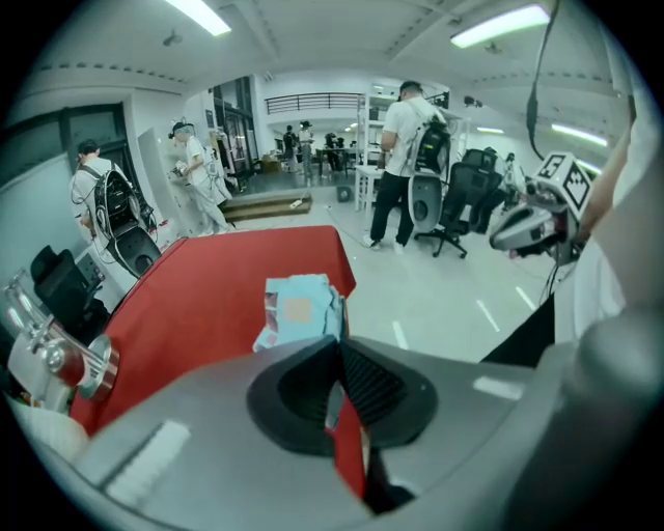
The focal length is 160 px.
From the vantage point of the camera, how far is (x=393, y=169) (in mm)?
1219

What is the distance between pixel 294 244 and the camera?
1.296 feet

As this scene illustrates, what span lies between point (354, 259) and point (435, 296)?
0.83m

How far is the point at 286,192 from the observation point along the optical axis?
2943 millimetres

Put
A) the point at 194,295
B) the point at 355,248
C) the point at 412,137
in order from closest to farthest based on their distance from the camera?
the point at 194,295, the point at 412,137, the point at 355,248

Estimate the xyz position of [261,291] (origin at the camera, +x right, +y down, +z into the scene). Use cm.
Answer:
(-13.4, 6.2, 27.4)

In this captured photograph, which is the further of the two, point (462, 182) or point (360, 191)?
point (360, 191)

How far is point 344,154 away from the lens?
372.2 centimetres

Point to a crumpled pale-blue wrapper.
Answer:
(300,310)

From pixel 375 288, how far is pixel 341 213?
1.60 m

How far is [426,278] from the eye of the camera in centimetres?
133.3

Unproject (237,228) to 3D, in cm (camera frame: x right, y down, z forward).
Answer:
(-155.6, -49.3, 227.0)

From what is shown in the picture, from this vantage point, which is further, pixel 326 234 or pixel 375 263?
pixel 375 263

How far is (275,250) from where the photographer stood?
14.84 inches

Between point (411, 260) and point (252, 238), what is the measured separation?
1.53 metres

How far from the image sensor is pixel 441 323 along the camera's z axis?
98.2 centimetres

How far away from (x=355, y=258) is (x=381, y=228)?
0.42m

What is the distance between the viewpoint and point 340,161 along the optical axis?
3840mm
